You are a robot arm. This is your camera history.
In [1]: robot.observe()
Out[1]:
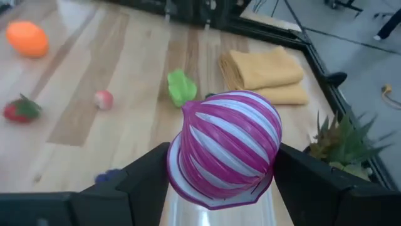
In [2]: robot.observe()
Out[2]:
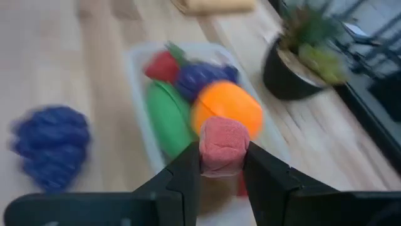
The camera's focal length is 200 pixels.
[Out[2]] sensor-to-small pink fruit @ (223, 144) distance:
9.3 cm
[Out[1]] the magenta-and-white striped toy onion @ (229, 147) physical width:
4.6 cm
